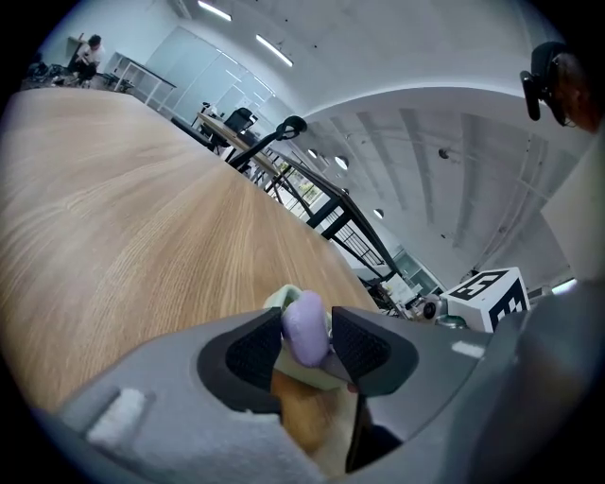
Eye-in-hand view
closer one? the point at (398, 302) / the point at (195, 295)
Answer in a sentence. Between the point at (398, 302) and the point at (195, 295), the one more in the foreground is the point at (195, 295).
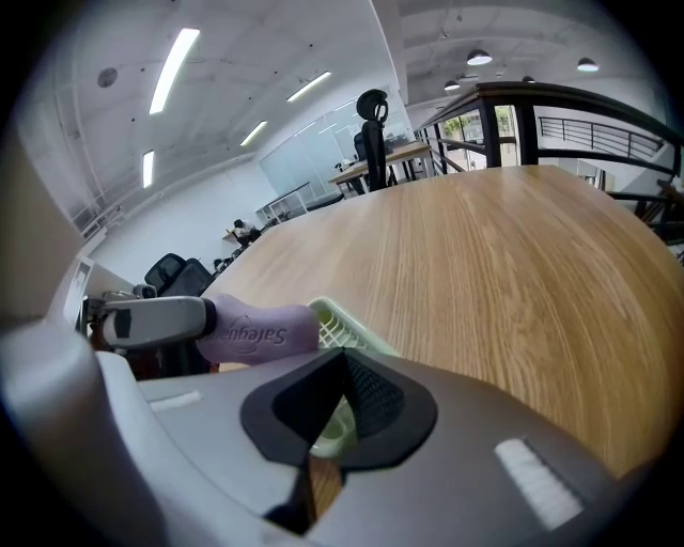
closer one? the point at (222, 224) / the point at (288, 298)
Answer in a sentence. Between the point at (222, 224) and the point at (288, 298), the one more in the foreground is the point at (288, 298).
